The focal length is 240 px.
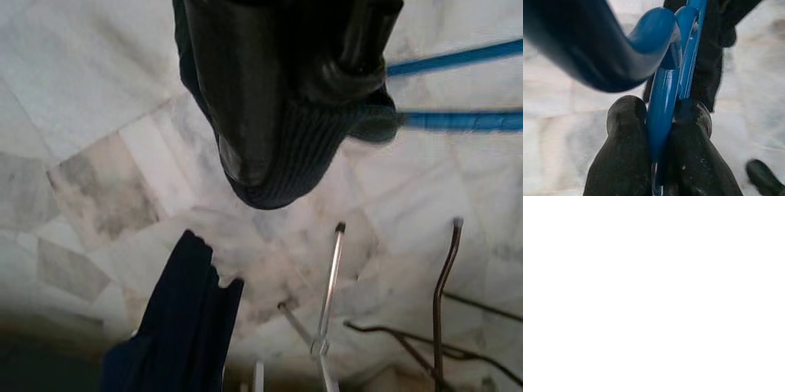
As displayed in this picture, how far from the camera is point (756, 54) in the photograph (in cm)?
91.7

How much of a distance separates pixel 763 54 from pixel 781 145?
1.097 feet

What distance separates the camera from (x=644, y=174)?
6.0 centimetres

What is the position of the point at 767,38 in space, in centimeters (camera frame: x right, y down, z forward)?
(42.3, -22.2, 93.8)

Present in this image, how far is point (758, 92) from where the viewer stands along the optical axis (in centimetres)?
87.1

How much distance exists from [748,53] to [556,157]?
0.764 metres

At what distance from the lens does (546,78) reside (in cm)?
83.7

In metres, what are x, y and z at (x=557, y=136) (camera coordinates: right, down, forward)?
(-0.314, 0.128, 0.769)

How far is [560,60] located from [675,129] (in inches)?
1.55

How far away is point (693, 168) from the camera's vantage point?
2.46 inches

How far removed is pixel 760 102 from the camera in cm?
85.9

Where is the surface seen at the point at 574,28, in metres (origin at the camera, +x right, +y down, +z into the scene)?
(-0.017, -0.015, 0.051)

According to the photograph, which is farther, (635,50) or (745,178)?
(745,178)

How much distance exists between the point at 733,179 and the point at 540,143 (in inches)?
31.81

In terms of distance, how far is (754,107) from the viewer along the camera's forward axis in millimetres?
851

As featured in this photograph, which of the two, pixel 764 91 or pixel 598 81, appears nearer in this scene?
pixel 598 81

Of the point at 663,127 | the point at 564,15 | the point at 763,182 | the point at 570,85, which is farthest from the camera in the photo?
the point at 570,85

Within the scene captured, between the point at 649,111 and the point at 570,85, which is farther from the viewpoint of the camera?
the point at 570,85

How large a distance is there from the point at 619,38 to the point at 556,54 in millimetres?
16

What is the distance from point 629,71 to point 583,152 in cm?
74.3

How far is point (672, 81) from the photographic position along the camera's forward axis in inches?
3.26

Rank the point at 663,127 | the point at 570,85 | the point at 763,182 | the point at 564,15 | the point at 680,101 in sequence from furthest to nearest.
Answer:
the point at 570,85 → the point at 763,182 → the point at 680,101 → the point at 663,127 → the point at 564,15

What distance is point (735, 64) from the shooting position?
2.955 ft
